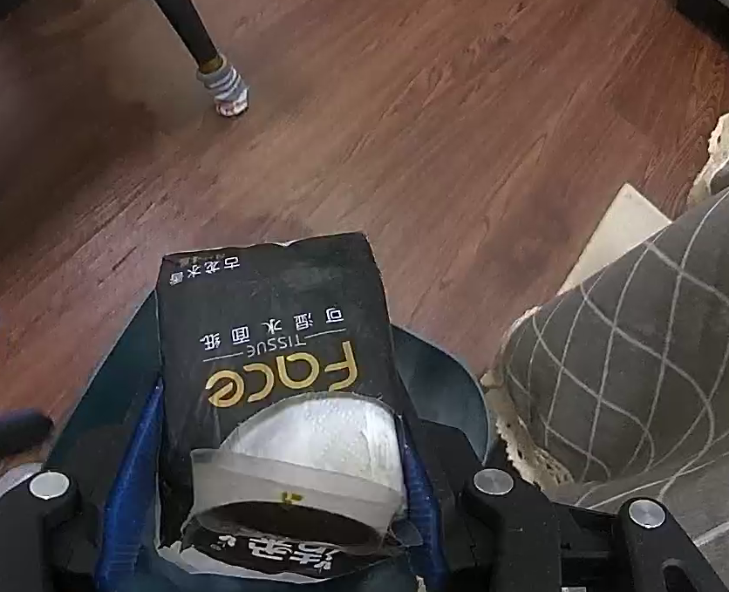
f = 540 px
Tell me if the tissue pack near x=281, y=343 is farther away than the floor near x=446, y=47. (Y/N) N
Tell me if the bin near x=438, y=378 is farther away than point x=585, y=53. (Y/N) N
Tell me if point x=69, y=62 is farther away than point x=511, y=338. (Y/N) Y
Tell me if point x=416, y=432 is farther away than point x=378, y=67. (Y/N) N
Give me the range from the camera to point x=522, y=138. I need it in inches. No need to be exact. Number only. 28
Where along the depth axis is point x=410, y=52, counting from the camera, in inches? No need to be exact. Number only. 30
